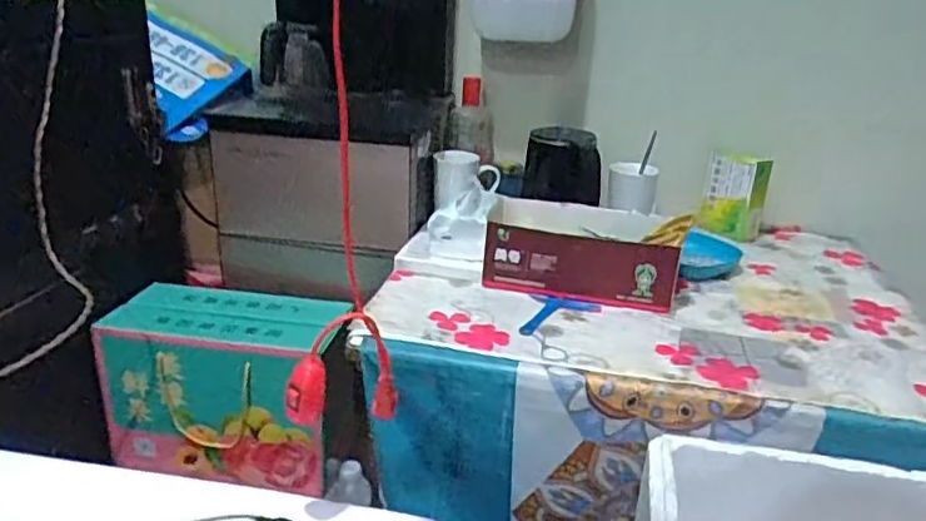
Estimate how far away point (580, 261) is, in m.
0.937
